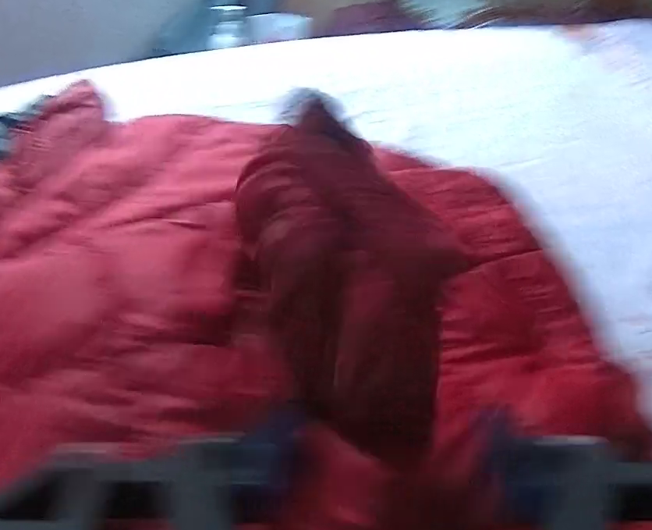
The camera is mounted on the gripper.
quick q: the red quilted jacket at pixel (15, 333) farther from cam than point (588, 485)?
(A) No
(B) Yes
B
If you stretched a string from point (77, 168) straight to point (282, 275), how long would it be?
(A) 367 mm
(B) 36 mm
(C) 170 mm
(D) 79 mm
C
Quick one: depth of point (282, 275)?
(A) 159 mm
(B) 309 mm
A
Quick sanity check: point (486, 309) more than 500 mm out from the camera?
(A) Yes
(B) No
B
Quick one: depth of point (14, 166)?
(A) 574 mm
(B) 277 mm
B
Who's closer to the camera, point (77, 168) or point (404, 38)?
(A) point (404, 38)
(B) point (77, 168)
B
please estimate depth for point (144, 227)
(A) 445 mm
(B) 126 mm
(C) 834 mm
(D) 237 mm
D
